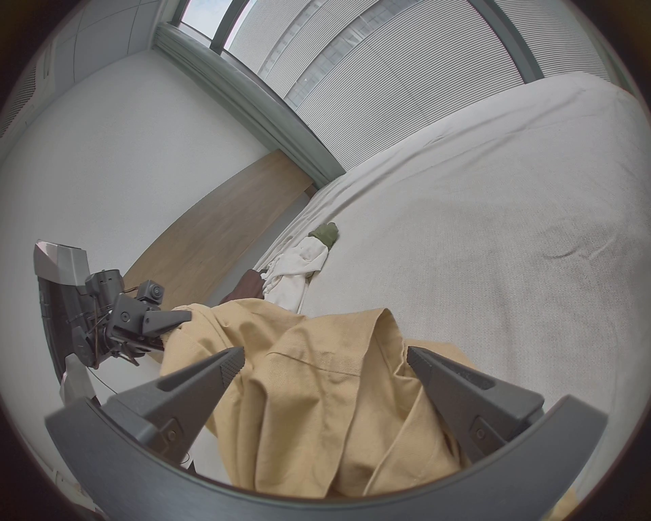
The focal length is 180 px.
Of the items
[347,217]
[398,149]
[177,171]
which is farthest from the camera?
[177,171]

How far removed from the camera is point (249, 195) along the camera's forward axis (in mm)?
993

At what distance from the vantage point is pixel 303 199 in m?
1.32

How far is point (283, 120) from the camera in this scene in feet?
3.18

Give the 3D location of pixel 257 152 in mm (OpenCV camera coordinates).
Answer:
(-517, -838, 1171)

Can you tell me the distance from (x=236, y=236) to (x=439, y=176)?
940mm

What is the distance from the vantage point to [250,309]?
20.1 cm

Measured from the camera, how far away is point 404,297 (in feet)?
0.58

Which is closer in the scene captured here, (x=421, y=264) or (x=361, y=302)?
(x=421, y=264)

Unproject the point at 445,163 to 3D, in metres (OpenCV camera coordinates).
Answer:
(0.251, -0.204, 0.295)

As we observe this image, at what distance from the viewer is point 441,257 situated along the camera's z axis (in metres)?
0.17

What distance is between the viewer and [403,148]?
0.62m

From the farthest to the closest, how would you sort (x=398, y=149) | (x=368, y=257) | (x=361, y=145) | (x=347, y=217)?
(x=361, y=145) > (x=398, y=149) > (x=347, y=217) > (x=368, y=257)

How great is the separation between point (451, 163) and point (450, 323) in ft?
1.07

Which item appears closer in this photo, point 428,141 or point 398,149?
point 428,141

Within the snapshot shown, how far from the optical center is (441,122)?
56.4 cm

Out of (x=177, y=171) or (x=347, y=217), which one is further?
(x=177, y=171)

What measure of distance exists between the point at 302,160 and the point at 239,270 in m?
0.89

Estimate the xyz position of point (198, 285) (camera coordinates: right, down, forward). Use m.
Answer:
(-0.614, 0.117, 0.738)

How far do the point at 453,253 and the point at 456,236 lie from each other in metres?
0.03

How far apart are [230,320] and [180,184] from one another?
3.593ft

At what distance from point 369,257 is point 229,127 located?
4.924 ft

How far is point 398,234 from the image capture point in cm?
25.8
